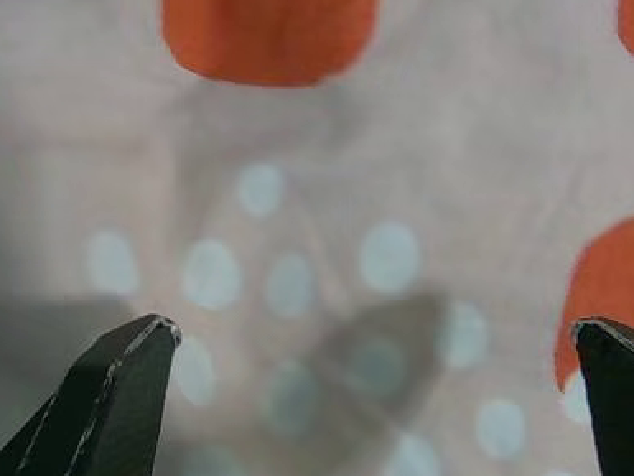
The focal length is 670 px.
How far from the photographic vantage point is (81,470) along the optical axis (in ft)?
0.23

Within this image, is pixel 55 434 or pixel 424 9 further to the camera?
pixel 424 9

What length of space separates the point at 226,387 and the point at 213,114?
56 millimetres

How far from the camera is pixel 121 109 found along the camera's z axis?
5.24 inches

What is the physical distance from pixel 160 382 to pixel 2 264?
0.04 metres

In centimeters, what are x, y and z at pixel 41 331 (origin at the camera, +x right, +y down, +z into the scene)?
(-5.0, 1.7, 12.1)

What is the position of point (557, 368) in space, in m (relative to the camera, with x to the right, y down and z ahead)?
(0.050, 0.027, 0.139)

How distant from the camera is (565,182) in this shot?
0.14 m

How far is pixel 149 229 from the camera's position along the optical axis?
0.434 ft

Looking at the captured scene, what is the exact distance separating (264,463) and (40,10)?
101 millimetres

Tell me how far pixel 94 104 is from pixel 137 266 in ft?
0.10

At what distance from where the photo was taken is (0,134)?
0.394 ft

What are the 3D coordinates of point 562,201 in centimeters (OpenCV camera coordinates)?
(5.0, -0.7, 13.7)

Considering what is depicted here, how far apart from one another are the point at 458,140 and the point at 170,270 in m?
0.06

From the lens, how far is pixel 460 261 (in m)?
0.14

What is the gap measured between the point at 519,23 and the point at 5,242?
0.11 meters

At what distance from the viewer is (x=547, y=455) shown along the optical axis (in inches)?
5.40

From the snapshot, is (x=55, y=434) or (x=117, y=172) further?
(x=117, y=172)

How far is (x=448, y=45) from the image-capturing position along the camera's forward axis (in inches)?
5.43

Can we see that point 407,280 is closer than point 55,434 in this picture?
No

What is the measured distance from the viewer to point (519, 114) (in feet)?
0.46
